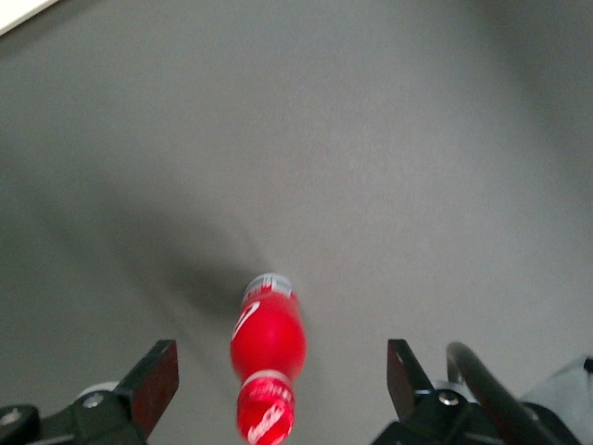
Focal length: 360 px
Question: Would the gripper still be short of the bottle at (269, 342) after advancing 3 inches in the direction it points?
Answer: No

